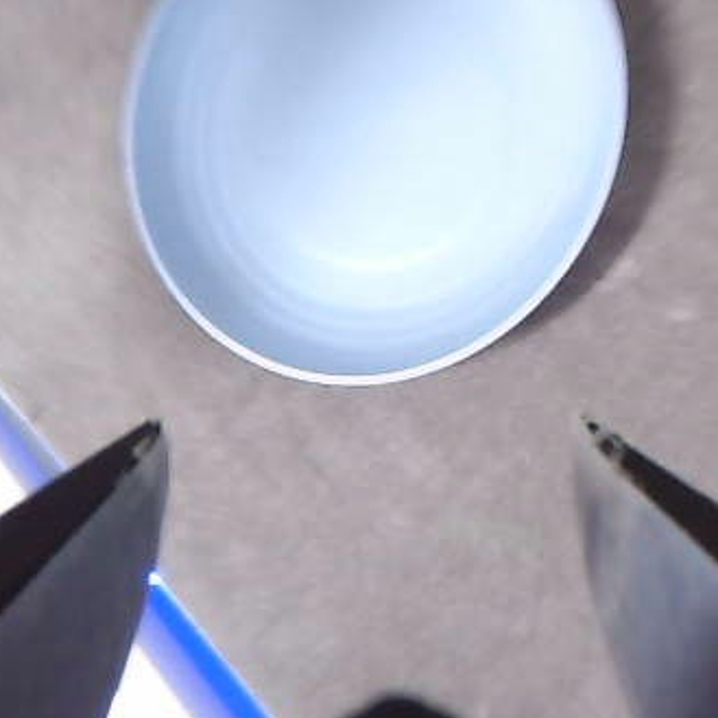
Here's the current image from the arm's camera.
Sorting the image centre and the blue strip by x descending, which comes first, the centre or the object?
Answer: the centre
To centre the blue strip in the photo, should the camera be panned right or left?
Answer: left
